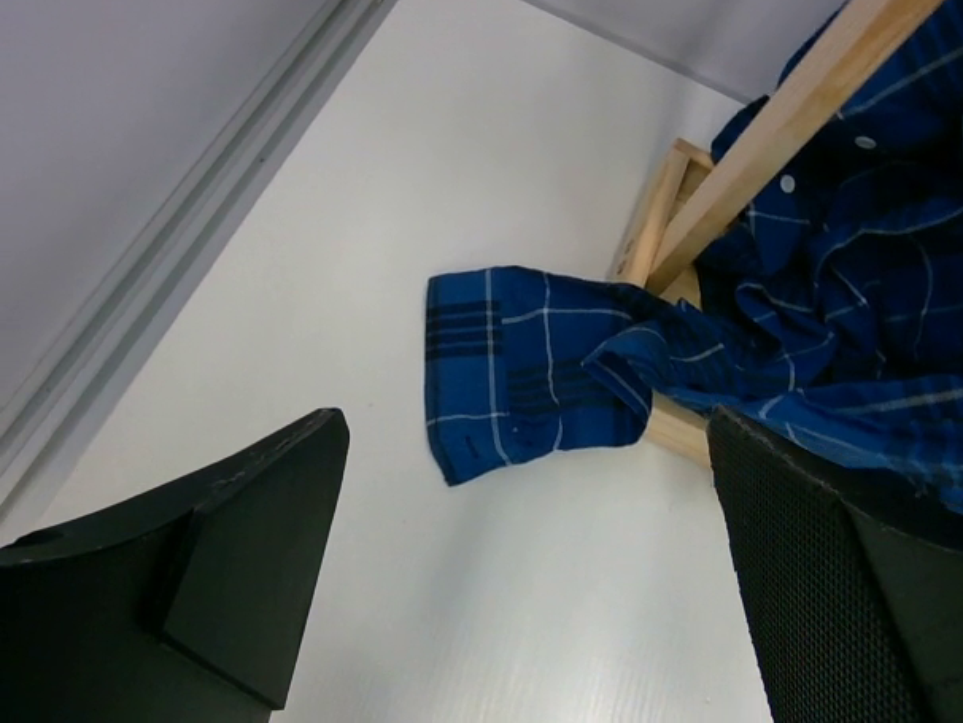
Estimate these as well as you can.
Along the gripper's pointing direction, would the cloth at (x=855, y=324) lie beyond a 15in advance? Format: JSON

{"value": false}

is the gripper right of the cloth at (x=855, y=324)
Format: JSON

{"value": false}

